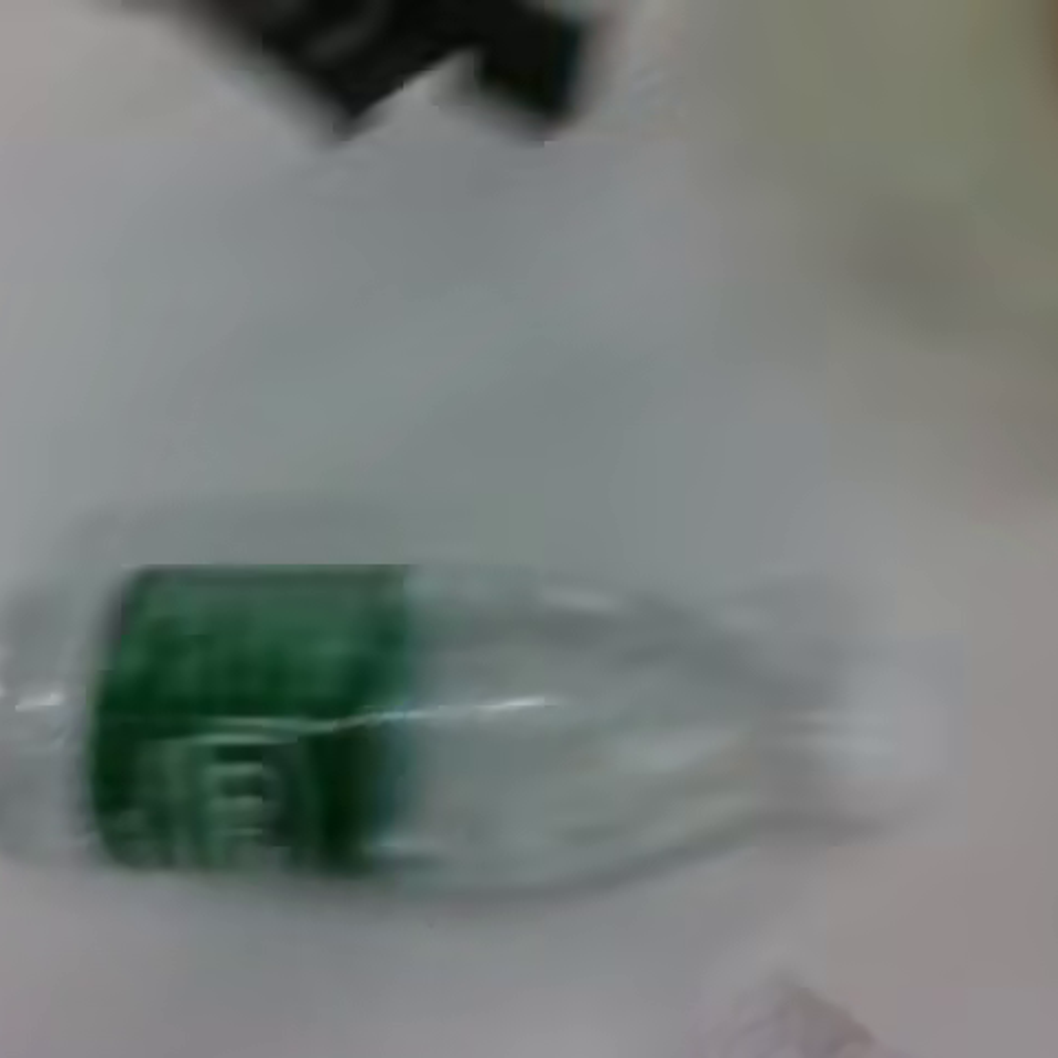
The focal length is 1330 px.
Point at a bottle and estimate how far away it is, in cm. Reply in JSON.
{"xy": [627, 748], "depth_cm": 27.2}
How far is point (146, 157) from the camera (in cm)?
34.8
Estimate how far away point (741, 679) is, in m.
0.273
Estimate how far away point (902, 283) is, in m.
0.297
